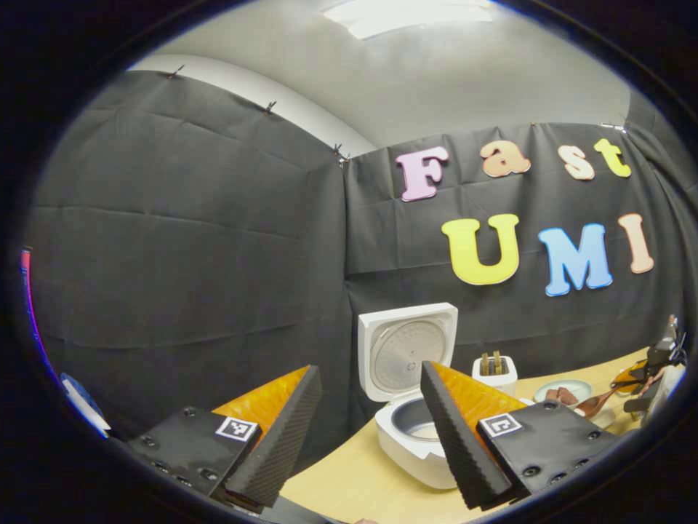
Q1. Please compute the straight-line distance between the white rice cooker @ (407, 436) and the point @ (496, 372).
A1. 379 mm

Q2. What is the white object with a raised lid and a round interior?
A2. A rice cooker

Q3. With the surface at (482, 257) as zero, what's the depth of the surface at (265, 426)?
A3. -792 mm

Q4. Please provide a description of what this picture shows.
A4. A fisheye view shows two black and orange gripper fingers in front of a wooden-coloured table holding an open white rice cooker and other items, with colourful letters on a black curtain behind.

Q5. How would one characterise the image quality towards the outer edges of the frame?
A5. The edges are darkened by a heavy black vignette from the fisheye lens.

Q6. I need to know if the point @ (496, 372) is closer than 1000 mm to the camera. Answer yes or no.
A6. Yes

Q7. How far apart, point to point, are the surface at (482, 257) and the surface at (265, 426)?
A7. 998 mm

